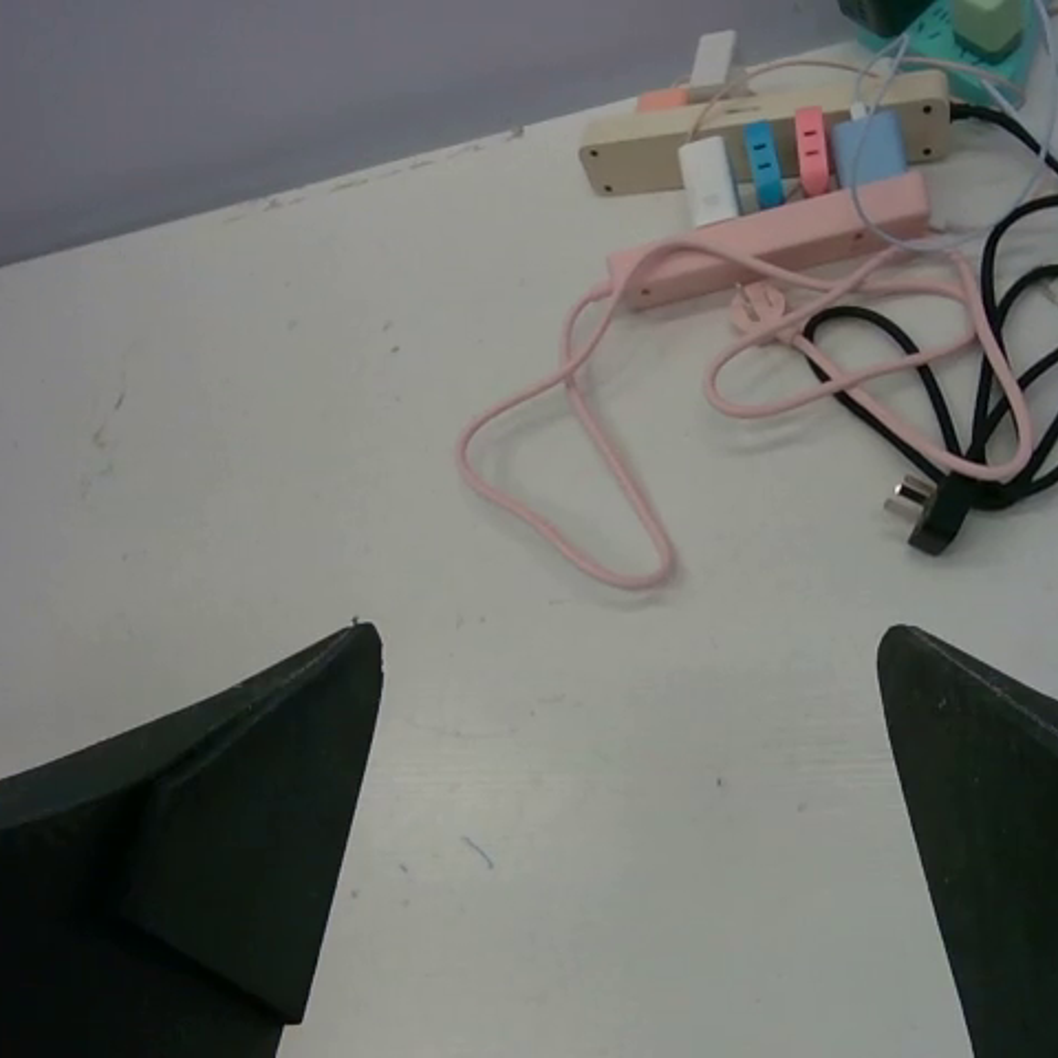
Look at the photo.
If we moved the loose black plug at 933,519 instead of the camera, which way sideways would it need to go to be horizontally centred in the photo? left
If the white plug at 706,179 were picked up and set down at the light-blue adapter, which way would it have moved across the image: left or right? right
Estimate the width of the light-blue adapter: is it above 60mm? no
